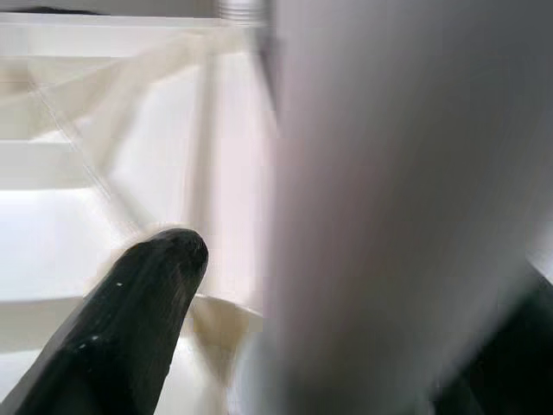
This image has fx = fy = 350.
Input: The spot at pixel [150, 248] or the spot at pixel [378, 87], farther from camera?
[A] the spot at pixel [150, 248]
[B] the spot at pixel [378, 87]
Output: [A] the spot at pixel [150, 248]
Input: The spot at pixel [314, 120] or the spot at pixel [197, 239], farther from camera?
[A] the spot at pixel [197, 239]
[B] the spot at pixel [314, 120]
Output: [A] the spot at pixel [197, 239]
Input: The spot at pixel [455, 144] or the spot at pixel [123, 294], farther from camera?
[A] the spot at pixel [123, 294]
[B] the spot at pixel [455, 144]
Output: [A] the spot at pixel [123, 294]
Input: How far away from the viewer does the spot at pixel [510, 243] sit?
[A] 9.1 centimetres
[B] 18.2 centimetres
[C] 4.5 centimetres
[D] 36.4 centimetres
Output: [C] 4.5 centimetres
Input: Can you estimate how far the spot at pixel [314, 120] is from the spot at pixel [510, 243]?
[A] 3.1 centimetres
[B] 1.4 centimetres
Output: [A] 3.1 centimetres
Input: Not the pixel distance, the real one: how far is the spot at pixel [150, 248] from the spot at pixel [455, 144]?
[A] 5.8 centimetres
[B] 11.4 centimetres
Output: [A] 5.8 centimetres
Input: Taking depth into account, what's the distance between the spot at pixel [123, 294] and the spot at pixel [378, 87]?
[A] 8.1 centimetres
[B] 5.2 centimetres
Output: [B] 5.2 centimetres
